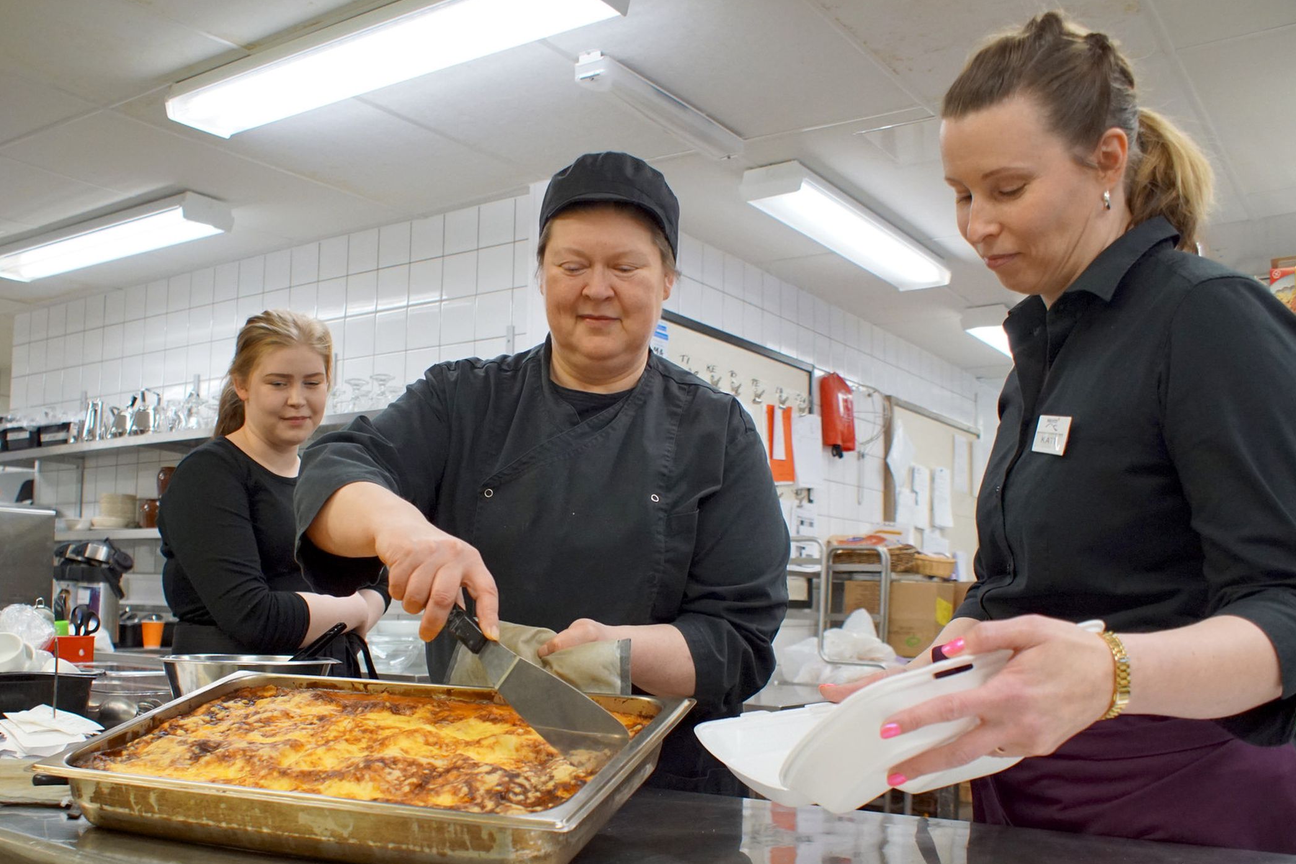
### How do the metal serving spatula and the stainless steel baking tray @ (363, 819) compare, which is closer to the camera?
stainless steel baking tray

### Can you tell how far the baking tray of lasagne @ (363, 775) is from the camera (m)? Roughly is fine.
1.1

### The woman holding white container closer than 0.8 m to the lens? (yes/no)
No.

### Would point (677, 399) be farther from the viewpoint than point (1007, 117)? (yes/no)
Yes.

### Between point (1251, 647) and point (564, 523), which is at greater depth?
point (564, 523)

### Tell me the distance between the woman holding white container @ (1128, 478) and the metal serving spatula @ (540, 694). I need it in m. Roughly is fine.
0.6

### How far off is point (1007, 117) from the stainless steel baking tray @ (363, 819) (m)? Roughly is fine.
0.9

